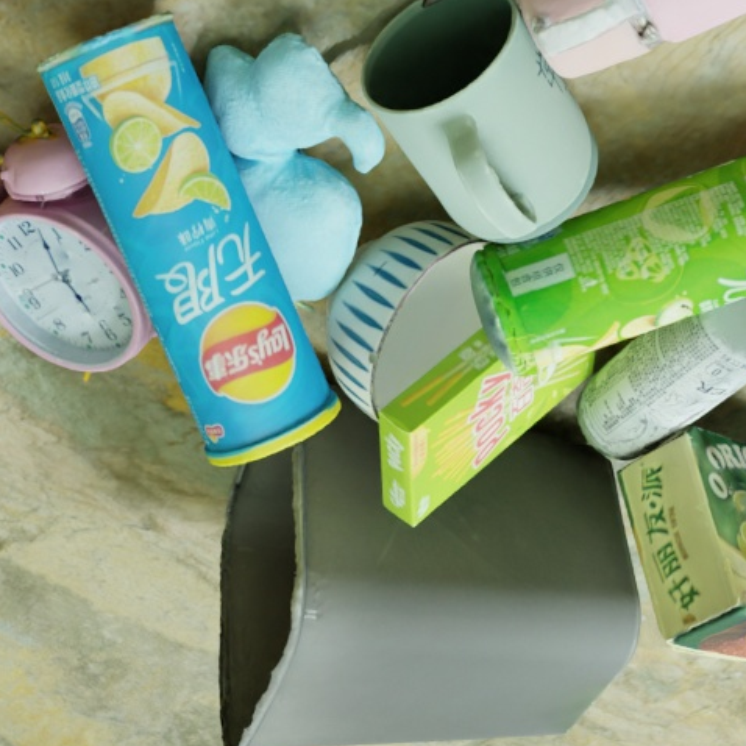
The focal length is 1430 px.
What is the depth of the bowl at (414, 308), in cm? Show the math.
Opposite edges: (376, 238), (376, 419)
Physical size across the line of sight: about 9.9 cm
Size in pixels = 419 - 238 = 181 px
Depth = focal length * physical size / size in pixels = 1430 * 9.9 / 181 = 78.2 cm
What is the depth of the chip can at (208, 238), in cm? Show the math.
Opposite edges: (103, 37), (283, 450)
Physical size across the line of sight: about 21.8 cm
Size in pixels = sqrt((283 - 103)^2 + (450 - 37)^2) = 451 px
Depth = focal length * physical size / size in pixels = 1430 * 21.8 / 451 = 69.1 cm
